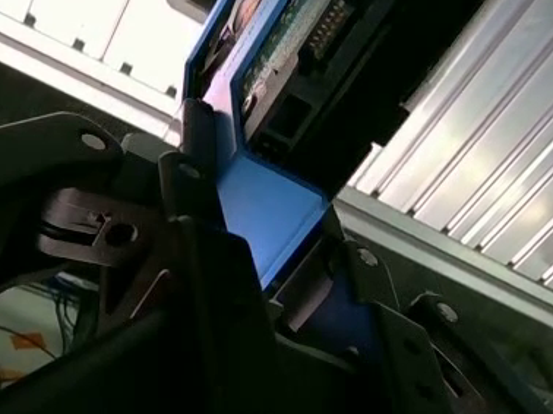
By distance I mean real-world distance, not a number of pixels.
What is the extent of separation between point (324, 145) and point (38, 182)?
0.205 ft

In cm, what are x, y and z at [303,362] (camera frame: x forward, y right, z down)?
(9.2, 0.4, 2.4)

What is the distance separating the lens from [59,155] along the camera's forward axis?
9.7cm

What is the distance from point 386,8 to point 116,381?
8.6 centimetres

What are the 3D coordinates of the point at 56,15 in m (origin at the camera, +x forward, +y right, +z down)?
(0.415, -0.164, -0.144)

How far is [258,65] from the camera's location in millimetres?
154

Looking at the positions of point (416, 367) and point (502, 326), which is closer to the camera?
point (416, 367)

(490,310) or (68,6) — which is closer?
(68,6)

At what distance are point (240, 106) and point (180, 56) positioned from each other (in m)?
0.31

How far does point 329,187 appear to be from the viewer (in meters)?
0.13

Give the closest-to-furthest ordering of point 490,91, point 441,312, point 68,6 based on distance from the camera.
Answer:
point 441,312
point 68,6
point 490,91

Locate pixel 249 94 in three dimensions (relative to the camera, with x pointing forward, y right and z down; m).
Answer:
(0.149, -0.007, -0.029)

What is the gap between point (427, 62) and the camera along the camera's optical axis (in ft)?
0.39

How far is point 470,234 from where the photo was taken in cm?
55.2

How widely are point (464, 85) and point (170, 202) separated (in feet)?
1.37

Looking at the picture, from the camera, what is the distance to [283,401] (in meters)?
0.07

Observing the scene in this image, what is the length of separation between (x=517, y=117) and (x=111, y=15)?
0.33 metres

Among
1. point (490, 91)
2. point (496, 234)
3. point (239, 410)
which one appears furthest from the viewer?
point (496, 234)

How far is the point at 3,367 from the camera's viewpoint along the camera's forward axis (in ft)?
4.84

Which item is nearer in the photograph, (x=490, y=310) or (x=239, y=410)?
(x=239, y=410)

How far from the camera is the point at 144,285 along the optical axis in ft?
0.32

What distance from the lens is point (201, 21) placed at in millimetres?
422

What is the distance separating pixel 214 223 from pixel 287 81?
0.124ft
